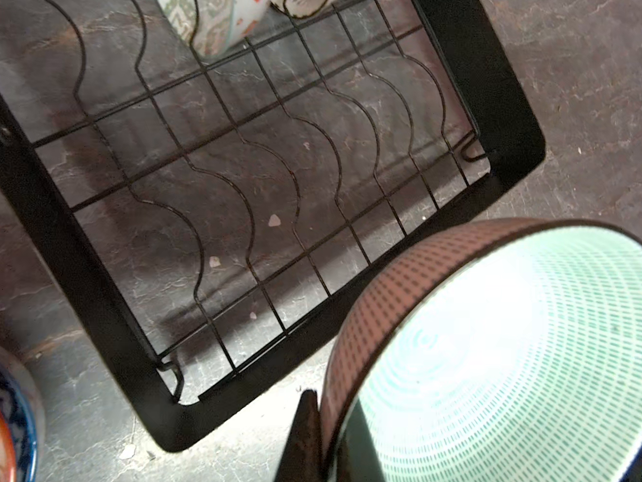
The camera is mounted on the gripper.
1. Now determine: pixel (73, 396) or pixel (628, 80), which is farther from the camera?
pixel (628, 80)
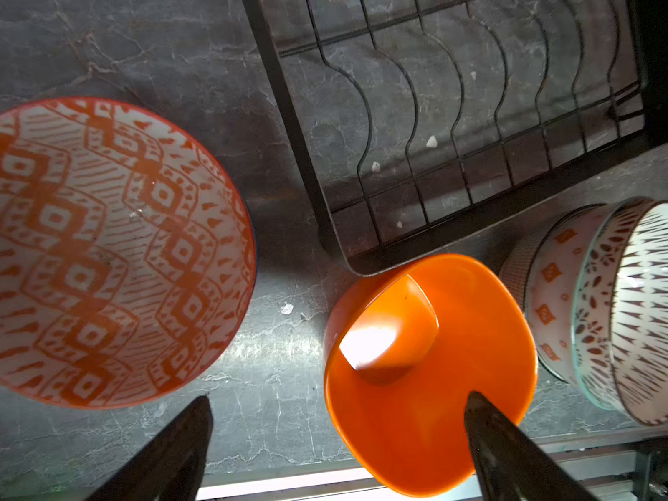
2. Now determine: pixel (432, 432) or pixel (545, 424), which is farther from the camera?
pixel (545, 424)
